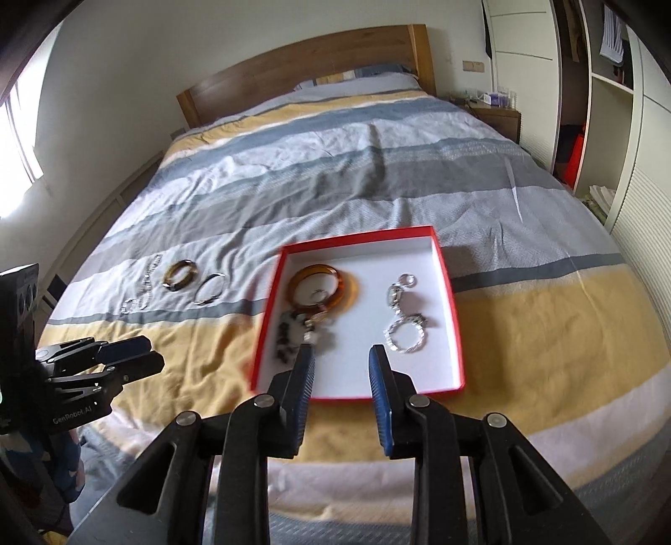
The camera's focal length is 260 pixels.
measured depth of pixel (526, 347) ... 0.215m
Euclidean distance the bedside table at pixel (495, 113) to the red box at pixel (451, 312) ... 1.635m
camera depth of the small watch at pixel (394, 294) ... 0.299m
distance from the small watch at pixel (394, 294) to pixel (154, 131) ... 2.522m
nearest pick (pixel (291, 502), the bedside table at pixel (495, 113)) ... pixel (291, 502)
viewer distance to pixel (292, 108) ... 1.158m
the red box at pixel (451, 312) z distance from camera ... 0.244m
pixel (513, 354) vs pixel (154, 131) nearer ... pixel (513, 354)
